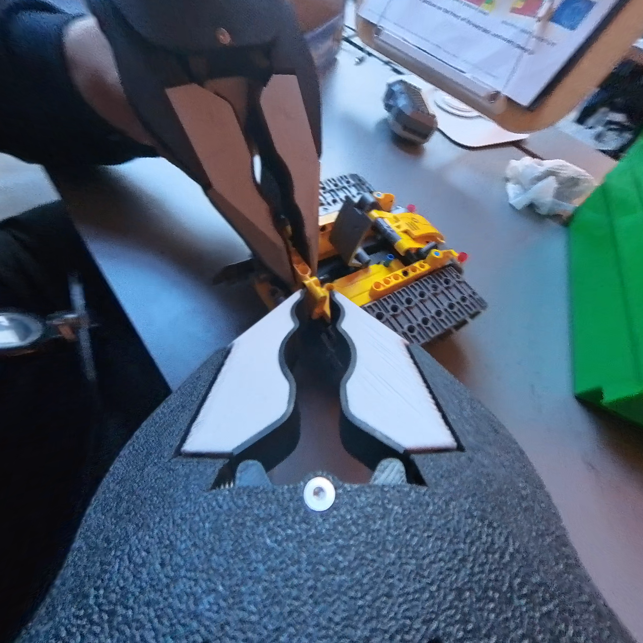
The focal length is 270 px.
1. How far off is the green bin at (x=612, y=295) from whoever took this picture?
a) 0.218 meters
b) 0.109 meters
a
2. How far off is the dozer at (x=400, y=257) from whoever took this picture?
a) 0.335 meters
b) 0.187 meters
b
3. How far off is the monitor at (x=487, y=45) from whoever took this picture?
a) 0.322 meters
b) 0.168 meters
a
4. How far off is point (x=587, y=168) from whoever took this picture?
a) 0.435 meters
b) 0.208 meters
a
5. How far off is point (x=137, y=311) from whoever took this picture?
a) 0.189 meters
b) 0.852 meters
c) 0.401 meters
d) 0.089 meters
a
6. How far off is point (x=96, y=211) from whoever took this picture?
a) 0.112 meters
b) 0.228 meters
b
